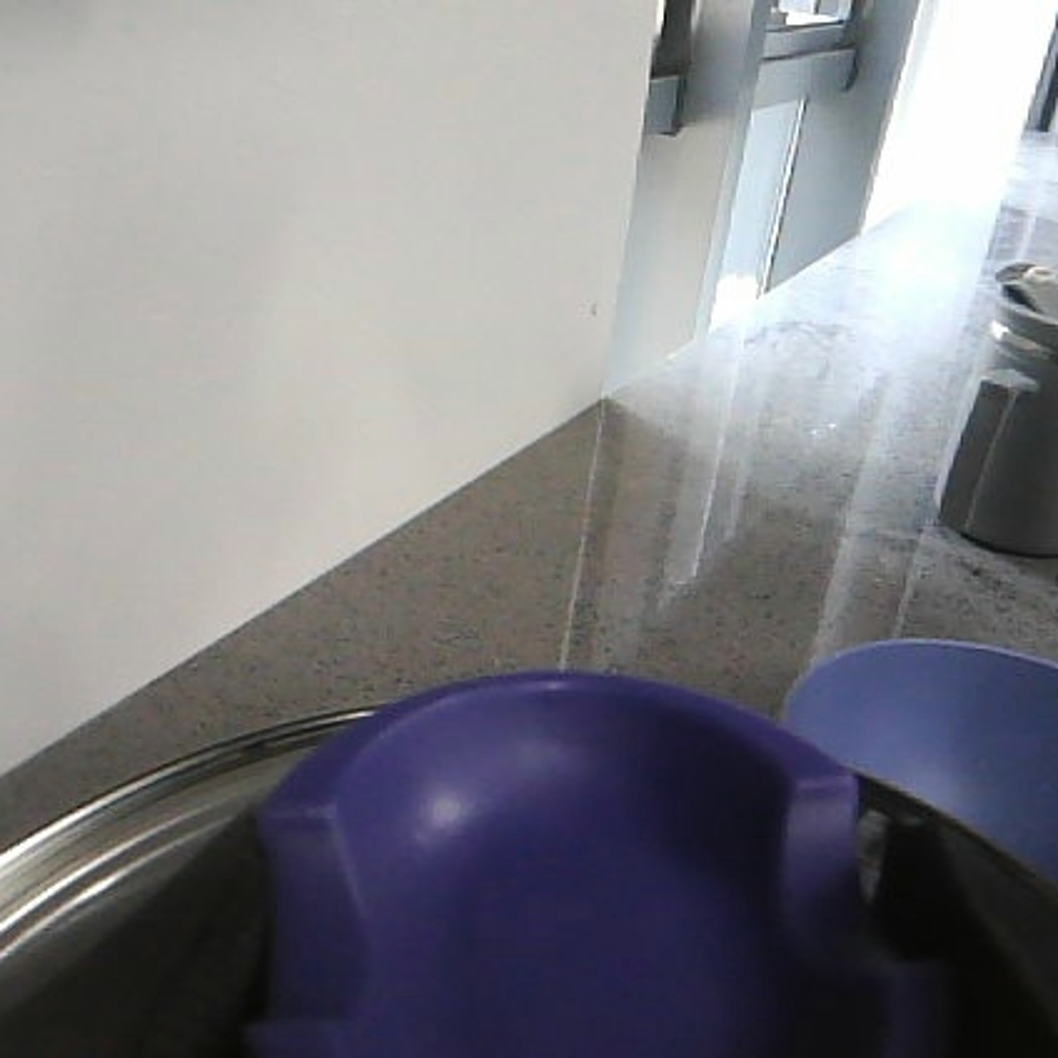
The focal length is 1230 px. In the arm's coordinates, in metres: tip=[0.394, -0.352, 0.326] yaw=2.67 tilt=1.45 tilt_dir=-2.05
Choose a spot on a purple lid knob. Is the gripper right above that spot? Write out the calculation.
Purple lid knob: at (597, 902)
Where the gripper would land: (593, 899)
Gap right in the image ≈ 0.000 m
Gap up in the image ≈ -0.007 m
Image right, in the arm's axes = (cos(yaw), sin(yaw)) = (cos(2.67), sin(2.67)) = (-0.891, 0.454)
Image up, in the arm's axes = (-sin(yaw), cos(yaw)) = (-0.454, -0.891)
Move = gap right × image right + gap up × image up = 0.000 × (-0.891, 0.454) + (-0.007) × (-0.454, -0.891) = (0.003, 0.006) m
Goal = tip + move = (0.394, -0.352) + (0.003, 0.006) = (0.397, -0.346) m
Distance to move = √(0.003² + 0.006²) = 0.007 m
Lined up (within 0.02 m)? 0.007 < 0.02, so yes
